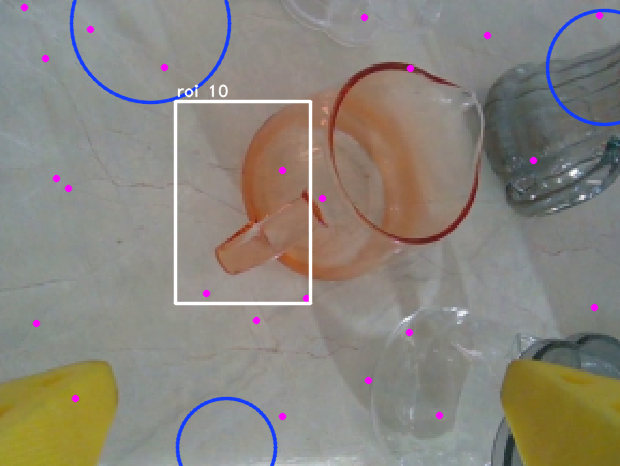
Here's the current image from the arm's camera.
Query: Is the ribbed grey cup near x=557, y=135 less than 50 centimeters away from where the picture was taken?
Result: Yes.
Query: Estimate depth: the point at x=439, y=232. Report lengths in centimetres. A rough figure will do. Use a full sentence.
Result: The camera is separated from the point at x=439, y=232 by 16 centimeters.
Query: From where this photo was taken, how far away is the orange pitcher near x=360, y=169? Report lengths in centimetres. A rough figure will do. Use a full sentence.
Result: Measured from the camera, the orange pitcher near x=360, y=169 is 25 centimeters away.
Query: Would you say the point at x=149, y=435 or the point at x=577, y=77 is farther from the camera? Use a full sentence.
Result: Comparing how far the point at x=149, y=435 and the point at x=577, y=77 are from the camera, the farther is the point at x=577, y=77.
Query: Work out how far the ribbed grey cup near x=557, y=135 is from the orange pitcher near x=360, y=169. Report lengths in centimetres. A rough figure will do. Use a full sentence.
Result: A straight line from the ribbed grey cup near x=557, y=135 to the orange pitcher near x=360, y=169 would be 12 centimeters long.
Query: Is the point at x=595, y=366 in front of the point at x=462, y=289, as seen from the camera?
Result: Yes.
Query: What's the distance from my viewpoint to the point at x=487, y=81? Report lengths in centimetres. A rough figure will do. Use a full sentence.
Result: The picture puts the point at x=487, y=81 at a depth of 30 centimeters.
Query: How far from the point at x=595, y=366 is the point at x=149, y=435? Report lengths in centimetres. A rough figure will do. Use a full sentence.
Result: The point at x=595, y=366 lies at a distance from the point at x=149, y=435 of about 20 centimeters.
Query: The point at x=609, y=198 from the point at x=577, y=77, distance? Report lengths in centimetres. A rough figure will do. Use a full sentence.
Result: The estimated distance from the point at x=577, y=77 to the point at x=609, y=198 is 17 centimeters.
